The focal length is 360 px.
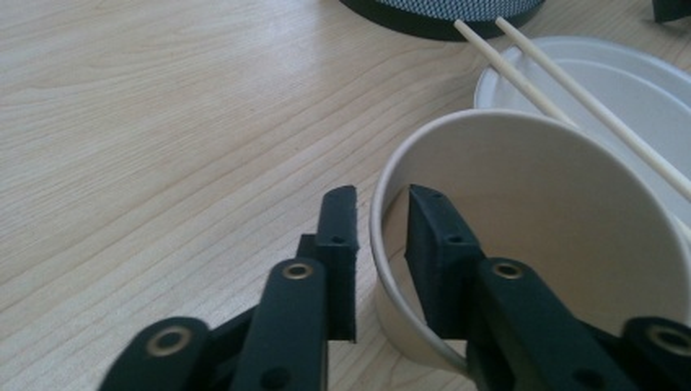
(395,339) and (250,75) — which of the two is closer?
(395,339)

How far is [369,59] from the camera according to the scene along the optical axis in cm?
23.1

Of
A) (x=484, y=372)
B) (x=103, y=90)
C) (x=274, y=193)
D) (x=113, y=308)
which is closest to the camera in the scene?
(x=484, y=372)

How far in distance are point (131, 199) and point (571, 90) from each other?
214mm

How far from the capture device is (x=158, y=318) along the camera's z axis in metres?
0.144

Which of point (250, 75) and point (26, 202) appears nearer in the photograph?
point (26, 202)

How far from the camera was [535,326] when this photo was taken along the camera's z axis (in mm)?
56

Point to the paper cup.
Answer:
(522, 245)

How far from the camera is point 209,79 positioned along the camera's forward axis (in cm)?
21.0

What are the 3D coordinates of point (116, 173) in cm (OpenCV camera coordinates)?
(-11.4, -1.1, 17.4)

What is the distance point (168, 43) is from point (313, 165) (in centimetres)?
13.0

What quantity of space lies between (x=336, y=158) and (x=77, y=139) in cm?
13.4

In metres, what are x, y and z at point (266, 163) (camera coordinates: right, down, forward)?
(-0.041, -0.017, 0.184)

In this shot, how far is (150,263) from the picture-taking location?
154 mm

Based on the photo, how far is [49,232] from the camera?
157mm

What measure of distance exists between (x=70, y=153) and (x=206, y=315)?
112 millimetres

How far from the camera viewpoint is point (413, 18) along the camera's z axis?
23.7cm

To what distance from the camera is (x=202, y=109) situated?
19.8 cm
